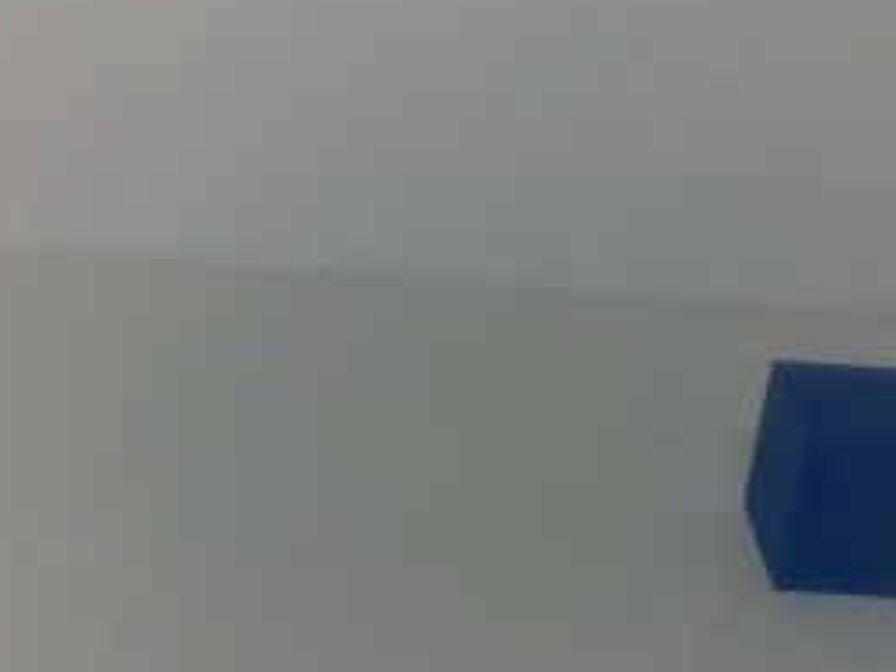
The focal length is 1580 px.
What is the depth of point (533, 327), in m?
0.628
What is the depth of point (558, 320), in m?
0.633
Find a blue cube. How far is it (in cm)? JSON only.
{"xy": [866, 446], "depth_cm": 43.6}
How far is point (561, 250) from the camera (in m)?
0.645
